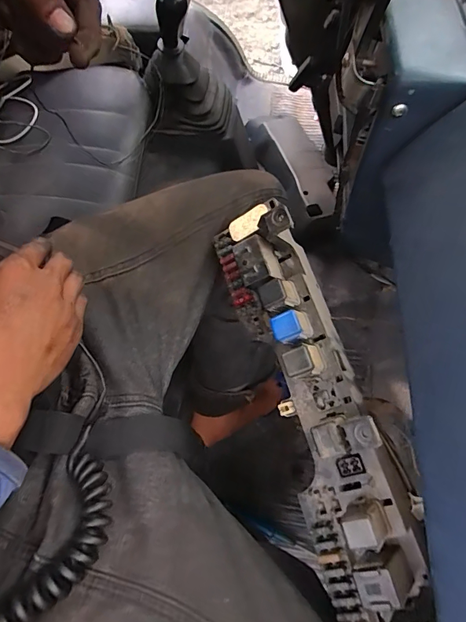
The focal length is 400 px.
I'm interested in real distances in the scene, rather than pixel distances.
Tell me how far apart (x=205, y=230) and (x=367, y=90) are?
0.212 metres

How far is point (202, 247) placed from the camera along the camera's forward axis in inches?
17.80

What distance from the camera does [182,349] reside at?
45.6 centimetres

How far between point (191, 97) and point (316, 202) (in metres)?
0.411

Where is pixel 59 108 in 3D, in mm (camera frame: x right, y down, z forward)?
(-284, -334, 616)

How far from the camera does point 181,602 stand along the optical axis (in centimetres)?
31.7

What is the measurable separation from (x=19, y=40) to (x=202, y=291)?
0.938 ft

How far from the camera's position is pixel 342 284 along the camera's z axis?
37.08 inches

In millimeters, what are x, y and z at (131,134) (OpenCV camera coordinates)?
(-164, -285, 613)

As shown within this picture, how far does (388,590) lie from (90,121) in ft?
2.216

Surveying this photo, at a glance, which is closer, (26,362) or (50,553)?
(26,362)

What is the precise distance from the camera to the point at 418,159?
14.16 inches

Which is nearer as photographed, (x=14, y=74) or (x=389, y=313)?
(x=14, y=74)

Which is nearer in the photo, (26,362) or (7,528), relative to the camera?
(26,362)

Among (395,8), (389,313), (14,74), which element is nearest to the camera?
(395,8)

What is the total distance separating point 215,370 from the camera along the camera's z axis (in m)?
0.653

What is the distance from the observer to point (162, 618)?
1.013 ft

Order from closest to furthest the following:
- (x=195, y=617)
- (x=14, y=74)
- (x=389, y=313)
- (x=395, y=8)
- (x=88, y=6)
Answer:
(x=88, y=6) < (x=195, y=617) < (x=395, y=8) < (x=14, y=74) < (x=389, y=313)

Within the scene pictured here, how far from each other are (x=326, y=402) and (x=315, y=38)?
79.7 cm

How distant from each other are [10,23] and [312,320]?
34.9cm

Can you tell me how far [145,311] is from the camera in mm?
433

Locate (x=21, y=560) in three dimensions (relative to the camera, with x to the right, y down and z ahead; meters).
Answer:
(-0.163, 0.187, 0.323)

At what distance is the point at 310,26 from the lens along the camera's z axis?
79.5 cm
